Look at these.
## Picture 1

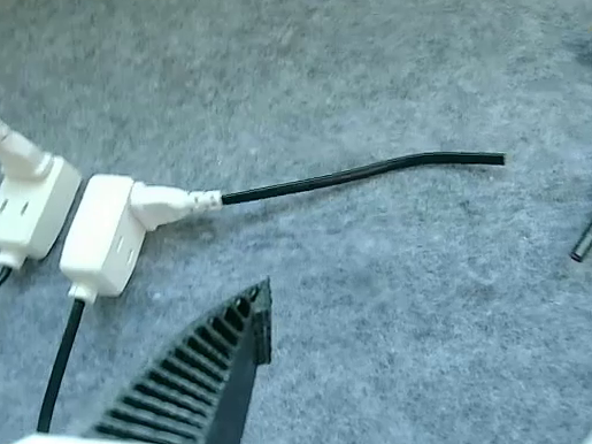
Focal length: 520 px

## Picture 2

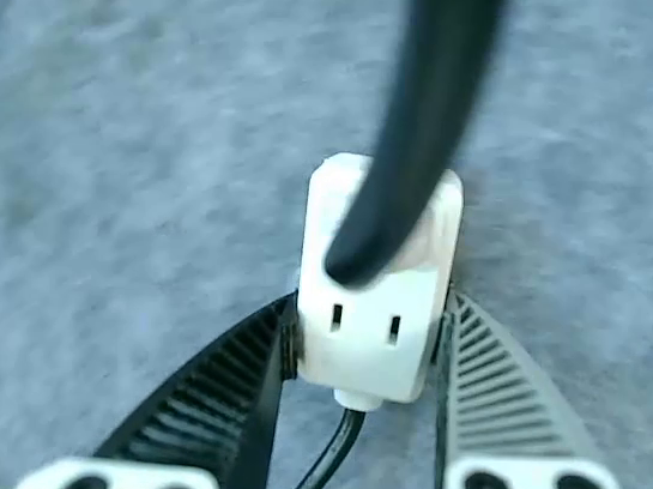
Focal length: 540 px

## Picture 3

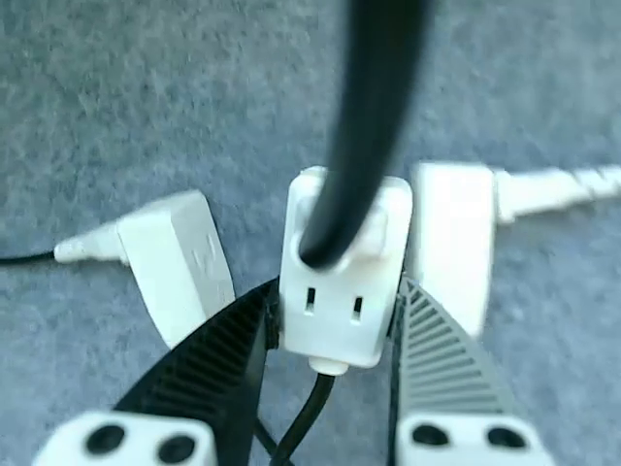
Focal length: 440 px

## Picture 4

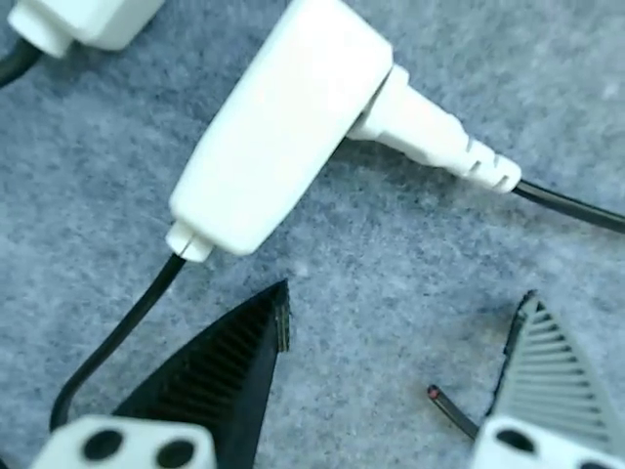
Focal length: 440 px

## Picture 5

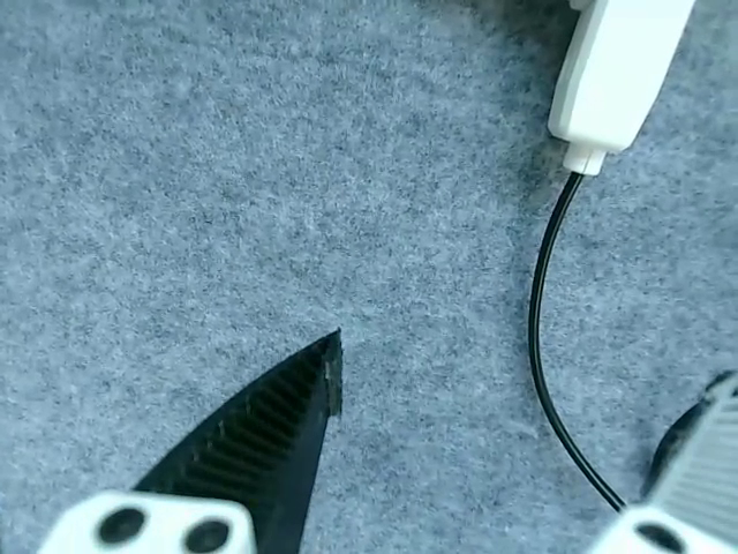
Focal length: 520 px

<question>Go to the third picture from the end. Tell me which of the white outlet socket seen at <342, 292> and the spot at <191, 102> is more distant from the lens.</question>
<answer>the spot at <191, 102></answer>
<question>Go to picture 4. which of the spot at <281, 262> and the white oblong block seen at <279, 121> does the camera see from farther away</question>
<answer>the spot at <281, 262></answer>
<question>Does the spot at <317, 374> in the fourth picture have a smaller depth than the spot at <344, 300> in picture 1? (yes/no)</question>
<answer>yes</answer>
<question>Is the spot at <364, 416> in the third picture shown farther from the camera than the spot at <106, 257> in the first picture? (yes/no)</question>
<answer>no</answer>
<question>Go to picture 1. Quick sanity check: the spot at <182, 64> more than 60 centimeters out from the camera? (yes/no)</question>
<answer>no</answer>
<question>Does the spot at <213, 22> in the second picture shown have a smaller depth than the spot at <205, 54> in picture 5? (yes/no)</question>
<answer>yes</answer>
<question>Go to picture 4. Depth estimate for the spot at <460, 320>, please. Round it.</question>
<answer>12 centimeters</answer>
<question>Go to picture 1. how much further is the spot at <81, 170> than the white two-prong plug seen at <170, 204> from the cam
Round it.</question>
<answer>4 centimeters</answer>
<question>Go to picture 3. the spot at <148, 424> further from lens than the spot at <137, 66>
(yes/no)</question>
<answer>no</answer>
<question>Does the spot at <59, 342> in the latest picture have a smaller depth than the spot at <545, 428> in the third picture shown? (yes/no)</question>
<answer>no</answer>
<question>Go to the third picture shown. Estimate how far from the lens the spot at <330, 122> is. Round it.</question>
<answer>15 centimeters</answer>
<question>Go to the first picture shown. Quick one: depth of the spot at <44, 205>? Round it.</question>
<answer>24 centimeters</answer>
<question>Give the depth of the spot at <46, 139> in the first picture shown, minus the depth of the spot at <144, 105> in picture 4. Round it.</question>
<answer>18 centimeters</answer>
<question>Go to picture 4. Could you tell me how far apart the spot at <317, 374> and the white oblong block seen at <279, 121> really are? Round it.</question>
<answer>8 centimeters</answer>
